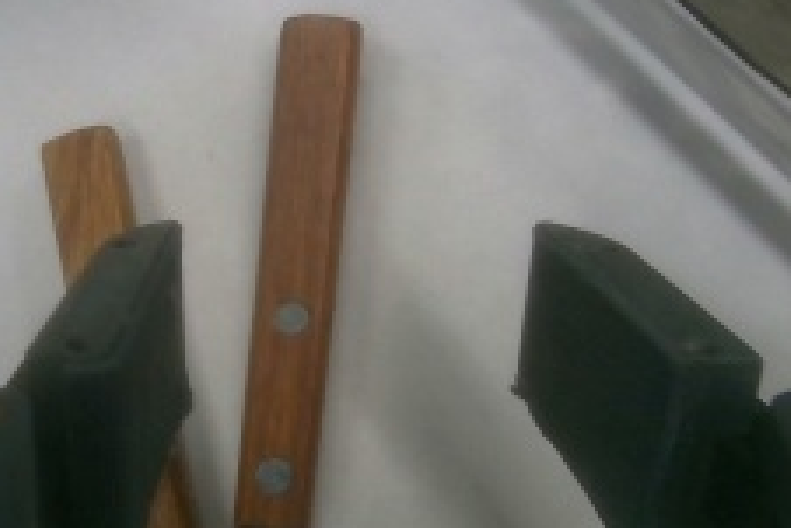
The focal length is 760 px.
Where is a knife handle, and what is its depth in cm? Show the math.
Location: (316, 61)
Edge pixels: (261, 272), (334, 279)
Span in pixels = √((334 − 261)² + (279 − 272)²) = 73 px
Actual span ≈ 1.3 cm
Distance = focal length × actual span / span in pixels = 760 × 1.3 / 73 = 13.5 cm
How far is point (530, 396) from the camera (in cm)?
9.9
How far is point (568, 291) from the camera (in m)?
0.088
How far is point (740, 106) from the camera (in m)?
0.147
